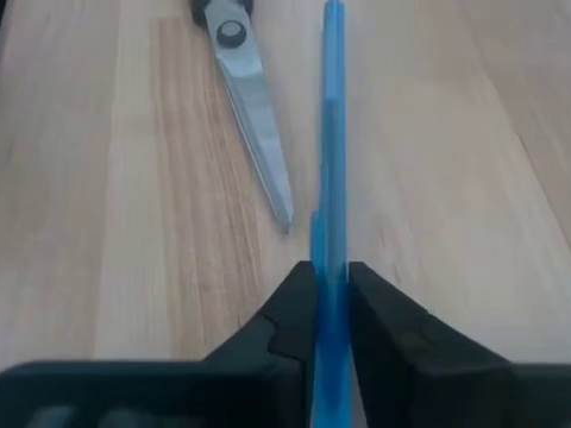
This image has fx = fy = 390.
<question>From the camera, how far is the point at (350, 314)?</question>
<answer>The z-distance from the camera to the point at (350, 314) is 3.8 inches.</answer>
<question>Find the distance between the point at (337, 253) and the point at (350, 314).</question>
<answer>Going straight from the point at (337, 253) to the point at (350, 314) covers 0.6 inches.</answer>
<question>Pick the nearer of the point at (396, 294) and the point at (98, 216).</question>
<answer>Measured from the camera, the closer of the point at (396, 294) and the point at (98, 216) is the point at (396, 294).</answer>
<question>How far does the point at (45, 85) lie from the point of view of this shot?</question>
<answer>From the lens, the point at (45, 85) is about 5.4 inches away.</answer>
